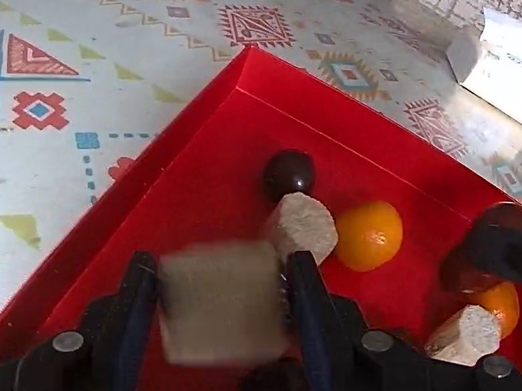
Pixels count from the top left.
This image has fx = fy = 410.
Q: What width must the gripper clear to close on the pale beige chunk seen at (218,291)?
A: roughly 34 millimetres
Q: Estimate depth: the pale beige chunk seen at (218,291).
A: roughly 112 millimetres
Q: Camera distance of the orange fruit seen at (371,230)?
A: roughly 173 millimetres
